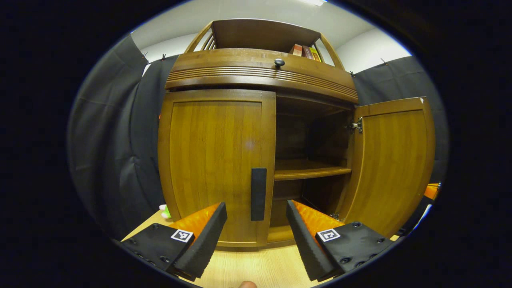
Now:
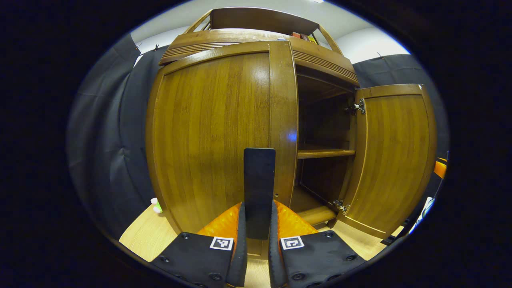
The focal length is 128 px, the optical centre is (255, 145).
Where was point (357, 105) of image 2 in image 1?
[355, 124]
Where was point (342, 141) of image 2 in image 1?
[340, 159]
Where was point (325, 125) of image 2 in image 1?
[326, 142]
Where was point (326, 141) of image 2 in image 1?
[326, 157]
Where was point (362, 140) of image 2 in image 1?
[358, 159]
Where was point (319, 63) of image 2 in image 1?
[317, 84]
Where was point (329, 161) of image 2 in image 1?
[328, 177]
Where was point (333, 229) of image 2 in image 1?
hidden
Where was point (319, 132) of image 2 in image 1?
[320, 149]
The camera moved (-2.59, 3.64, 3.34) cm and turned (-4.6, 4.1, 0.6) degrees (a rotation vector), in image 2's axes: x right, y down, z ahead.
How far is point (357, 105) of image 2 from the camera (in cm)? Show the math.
Same point in image 1: (355, 124)
Lens distortion: too large to triangulate
Depth: about 28.0 cm
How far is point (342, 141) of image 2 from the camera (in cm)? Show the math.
Same point in image 1: (340, 159)
Lens distortion: too large to triangulate
Depth: about 36.7 cm
